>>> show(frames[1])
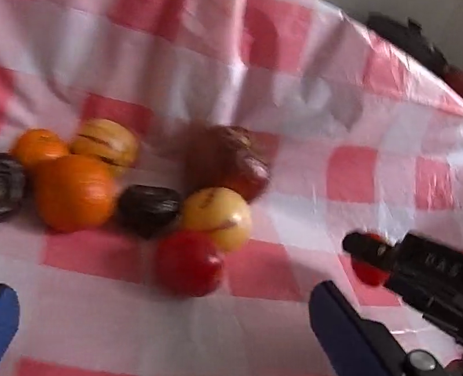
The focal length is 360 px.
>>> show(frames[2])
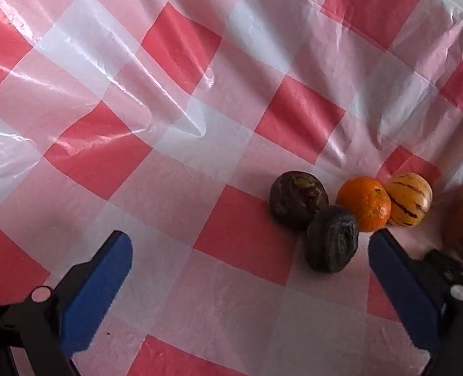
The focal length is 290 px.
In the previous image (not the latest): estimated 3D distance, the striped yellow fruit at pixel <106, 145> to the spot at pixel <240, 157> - 90 millimeters
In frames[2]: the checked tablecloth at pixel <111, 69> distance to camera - 165 millimeters
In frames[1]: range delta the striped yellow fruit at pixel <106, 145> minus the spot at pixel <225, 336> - 32 millimeters
